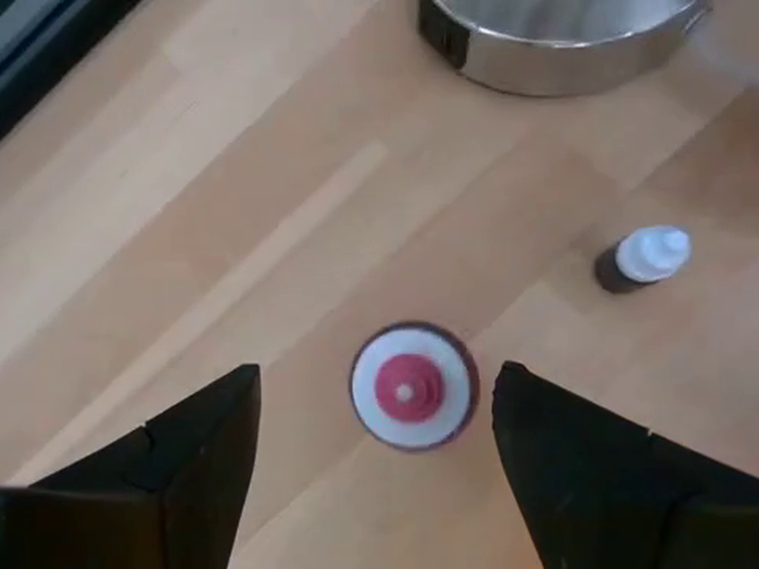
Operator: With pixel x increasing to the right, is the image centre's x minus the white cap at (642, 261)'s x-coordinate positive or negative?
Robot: negative
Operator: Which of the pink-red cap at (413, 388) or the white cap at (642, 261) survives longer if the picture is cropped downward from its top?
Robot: the pink-red cap
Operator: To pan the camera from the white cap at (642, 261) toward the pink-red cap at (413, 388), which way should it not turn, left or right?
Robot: right
